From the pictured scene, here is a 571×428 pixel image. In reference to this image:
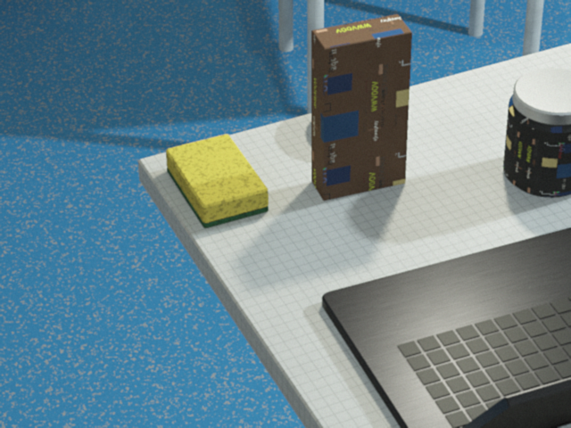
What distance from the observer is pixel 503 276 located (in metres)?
1.575

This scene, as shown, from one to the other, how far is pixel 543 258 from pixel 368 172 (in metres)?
0.201

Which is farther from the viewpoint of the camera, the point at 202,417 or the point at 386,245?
the point at 202,417

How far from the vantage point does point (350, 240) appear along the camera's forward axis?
5.379ft

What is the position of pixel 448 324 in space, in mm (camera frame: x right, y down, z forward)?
(145, 98, 1524)

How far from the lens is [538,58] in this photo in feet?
6.218

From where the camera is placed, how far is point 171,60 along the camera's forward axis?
130.74 inches

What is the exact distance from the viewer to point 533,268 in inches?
62.38

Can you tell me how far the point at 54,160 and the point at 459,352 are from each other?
1.680 metres

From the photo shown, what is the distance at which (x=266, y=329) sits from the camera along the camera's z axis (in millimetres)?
1538

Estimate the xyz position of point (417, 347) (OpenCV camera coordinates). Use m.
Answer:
(0.116, 0.117, 1.498)

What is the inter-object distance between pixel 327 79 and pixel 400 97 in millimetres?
83

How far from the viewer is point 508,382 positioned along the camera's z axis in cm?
146.1

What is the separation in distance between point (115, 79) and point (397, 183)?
1.636 meters

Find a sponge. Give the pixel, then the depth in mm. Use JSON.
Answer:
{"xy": [217, 181], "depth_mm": 1669}

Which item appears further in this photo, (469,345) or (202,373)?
(202,373)

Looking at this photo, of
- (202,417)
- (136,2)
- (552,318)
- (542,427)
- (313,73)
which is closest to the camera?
(542,427)

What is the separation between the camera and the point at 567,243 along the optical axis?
161.4 centimetres
